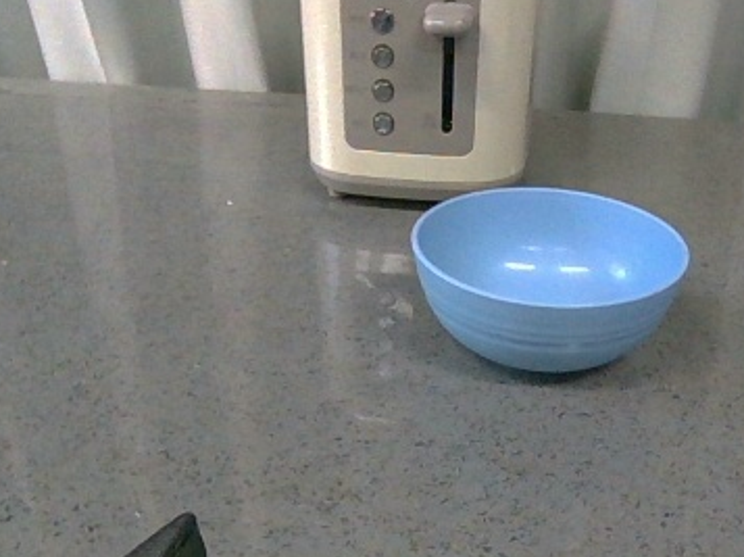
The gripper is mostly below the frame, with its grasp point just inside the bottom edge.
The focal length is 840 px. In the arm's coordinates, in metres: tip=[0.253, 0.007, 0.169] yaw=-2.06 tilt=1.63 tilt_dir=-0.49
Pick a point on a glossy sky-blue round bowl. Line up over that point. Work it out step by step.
Glossy sky-blue round bowl: at (551, 276)
Spot straight below the gripper: below the picture
Error right in the picture ~ 0.043 m
Error up in the picture ~ 0.358 m
Picture right, in the arm's axes = (cos(yaw), sin(yaw)) = (cos(-2.06), sin(-2.06)) = (-0.470, -0.883)
Picture up, in the arm's axes = (-sin(yaw), cos(yaw)) = (0.883, -0.470)
Move = error right * picture right + error up * picture up = 0.043 * (-0.470, -0.883) + 0.358 * (0.883, -0.470) = (0.296, -0.206) m
Target = tip + move = (0.253, 0.007) + (0.296, -0.206) = (0.549, -0.199) m
Length of the move = sqrt(0.296**2 + (-0.206)**2) = 0.361 m
Lined up already (within 0.02 m)? 0.361 >= 0.02, so no
